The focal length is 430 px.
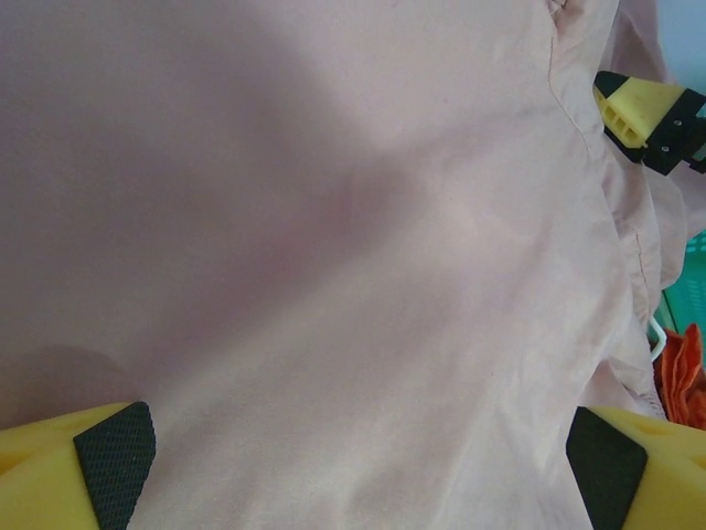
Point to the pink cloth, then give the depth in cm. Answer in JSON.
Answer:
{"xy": [330, 243], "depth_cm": 13.8}

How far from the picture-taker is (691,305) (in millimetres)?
512

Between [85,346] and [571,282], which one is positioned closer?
[85,346]

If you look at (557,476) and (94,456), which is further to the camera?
(557,476)

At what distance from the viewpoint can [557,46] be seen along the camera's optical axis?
0.27m

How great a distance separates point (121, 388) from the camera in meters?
0.10

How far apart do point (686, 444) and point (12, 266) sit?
0.407ft

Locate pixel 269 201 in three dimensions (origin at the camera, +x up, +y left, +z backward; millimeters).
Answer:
(18, 23, -122)

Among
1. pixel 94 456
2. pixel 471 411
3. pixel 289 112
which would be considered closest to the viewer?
pixel 94 456

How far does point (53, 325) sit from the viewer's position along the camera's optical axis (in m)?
0.09

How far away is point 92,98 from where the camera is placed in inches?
3.56

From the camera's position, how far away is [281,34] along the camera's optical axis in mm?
124

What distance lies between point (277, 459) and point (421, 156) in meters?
0.12

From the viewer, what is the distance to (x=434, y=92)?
17.7 centimetres

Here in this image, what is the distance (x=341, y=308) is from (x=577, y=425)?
0.07 meters

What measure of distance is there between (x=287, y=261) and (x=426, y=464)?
0.10 metres

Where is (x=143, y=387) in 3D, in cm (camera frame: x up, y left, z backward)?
(-2.8, 4.8, -9.8)

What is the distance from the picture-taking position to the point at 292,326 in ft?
0.42
